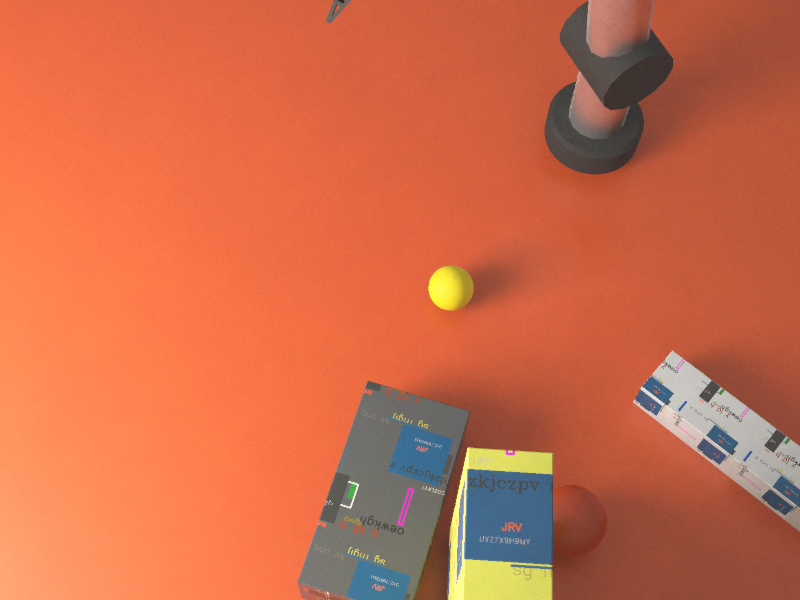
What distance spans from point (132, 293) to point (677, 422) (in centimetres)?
48.9

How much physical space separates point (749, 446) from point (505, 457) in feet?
0.95

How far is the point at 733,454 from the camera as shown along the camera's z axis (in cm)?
95.8

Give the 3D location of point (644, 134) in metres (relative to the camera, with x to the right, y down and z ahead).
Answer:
(0.236, -0.160, 1.136)

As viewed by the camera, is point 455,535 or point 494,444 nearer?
point 455,535

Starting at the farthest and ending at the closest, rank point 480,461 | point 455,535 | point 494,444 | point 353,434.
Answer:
point 494,444 > point 353,434 > point 455,535 > point 480,461

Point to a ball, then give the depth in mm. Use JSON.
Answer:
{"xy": [451, 288], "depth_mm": 1018}

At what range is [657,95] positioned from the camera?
1.16m

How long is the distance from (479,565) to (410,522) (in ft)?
0.57

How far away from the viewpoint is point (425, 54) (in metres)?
1.17

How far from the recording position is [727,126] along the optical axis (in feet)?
3.75

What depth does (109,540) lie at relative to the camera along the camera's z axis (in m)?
0.95

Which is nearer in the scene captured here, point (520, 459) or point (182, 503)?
point (520, 459)

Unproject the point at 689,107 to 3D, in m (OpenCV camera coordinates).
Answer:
(0.283, -0.188, 1.150)

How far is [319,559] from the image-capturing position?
2.925ft

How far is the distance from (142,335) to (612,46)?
18.59 inches

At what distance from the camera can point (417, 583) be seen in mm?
885

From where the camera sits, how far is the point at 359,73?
3.810 ft
